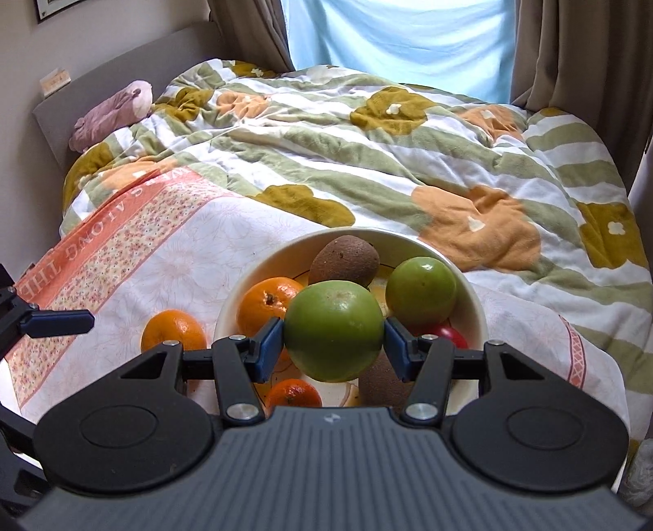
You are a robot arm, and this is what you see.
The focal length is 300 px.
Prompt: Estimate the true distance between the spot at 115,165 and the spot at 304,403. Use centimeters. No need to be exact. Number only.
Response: 107

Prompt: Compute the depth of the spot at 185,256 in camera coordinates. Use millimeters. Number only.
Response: 326

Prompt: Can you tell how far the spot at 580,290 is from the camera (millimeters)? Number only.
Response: 413

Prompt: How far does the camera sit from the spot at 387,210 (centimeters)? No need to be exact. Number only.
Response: 59

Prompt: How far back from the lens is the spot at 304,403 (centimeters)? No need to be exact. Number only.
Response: 18

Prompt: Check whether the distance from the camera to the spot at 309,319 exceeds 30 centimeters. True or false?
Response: False

